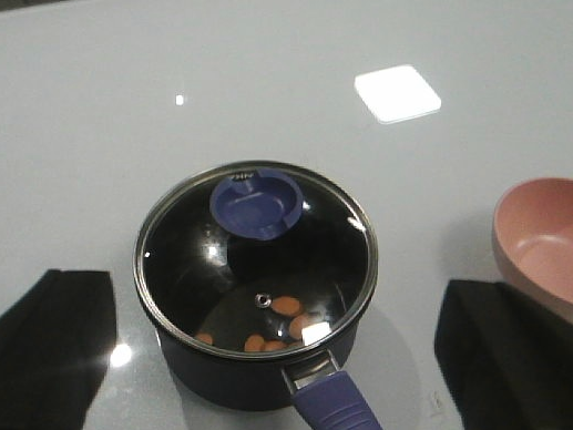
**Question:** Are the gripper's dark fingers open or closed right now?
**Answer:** The gripper is open, with its fingers spread wide apart.

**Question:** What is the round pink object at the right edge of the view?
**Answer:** It looks like a pink bowl, partly cut off by the edge of the photo.

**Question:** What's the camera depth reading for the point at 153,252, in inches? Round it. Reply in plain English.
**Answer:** 15 in or so.

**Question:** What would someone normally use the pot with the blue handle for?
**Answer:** It is normally used for cooking food on a stove.

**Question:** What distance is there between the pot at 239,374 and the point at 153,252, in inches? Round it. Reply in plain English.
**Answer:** ~4 in

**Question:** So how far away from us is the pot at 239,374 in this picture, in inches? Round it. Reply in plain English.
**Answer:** About 14 in.

